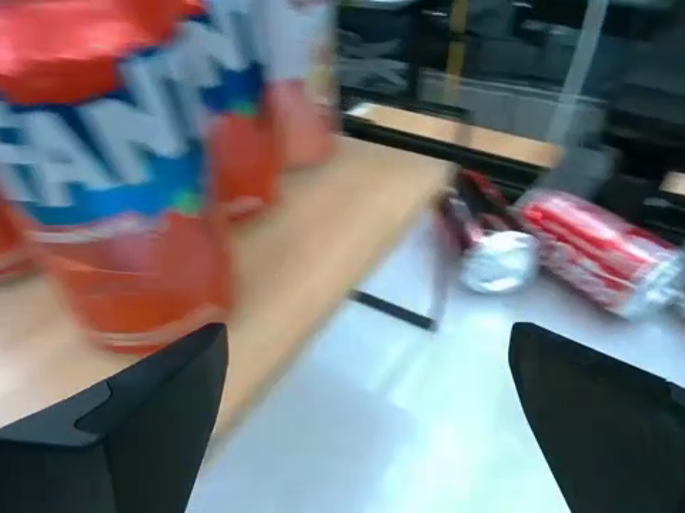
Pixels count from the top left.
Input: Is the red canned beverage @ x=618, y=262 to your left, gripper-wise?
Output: no
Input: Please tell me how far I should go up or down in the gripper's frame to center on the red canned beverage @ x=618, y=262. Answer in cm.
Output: down: 6.3 centimetres
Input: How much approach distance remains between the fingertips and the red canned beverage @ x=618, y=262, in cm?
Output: approximately 22.6 centimetres
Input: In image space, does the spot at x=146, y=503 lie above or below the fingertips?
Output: below
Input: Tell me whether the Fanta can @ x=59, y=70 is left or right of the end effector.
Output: left
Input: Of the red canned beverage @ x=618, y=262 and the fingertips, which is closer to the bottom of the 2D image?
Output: the fingertips
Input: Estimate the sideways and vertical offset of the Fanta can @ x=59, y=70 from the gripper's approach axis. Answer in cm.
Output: left: 7.1 centimetres, up: 6.1 centimetres
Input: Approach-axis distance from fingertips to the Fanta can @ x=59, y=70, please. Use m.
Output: approximately 0.018 metres
